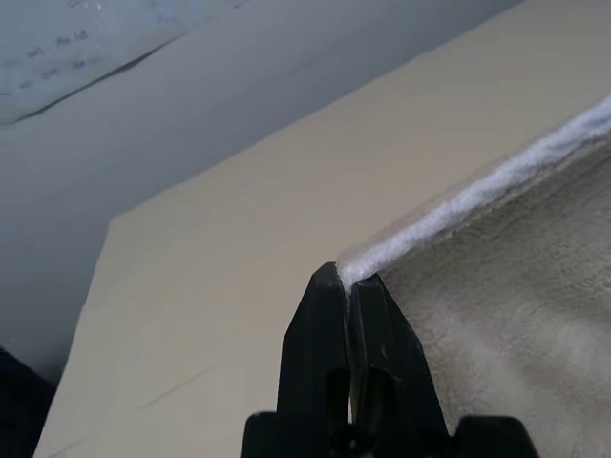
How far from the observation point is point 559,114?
1.723 feet

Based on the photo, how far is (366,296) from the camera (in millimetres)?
97

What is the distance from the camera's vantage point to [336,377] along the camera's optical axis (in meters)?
0.076

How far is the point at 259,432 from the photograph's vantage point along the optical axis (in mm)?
59

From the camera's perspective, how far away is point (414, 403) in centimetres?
6.9

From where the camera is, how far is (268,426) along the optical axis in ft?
0.196

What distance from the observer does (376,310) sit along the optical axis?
92 millimetres

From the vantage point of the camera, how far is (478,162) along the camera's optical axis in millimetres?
509

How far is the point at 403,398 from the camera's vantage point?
0.070 meters

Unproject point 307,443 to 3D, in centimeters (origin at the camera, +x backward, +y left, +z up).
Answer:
(-5.8, 0.0, -3.3)
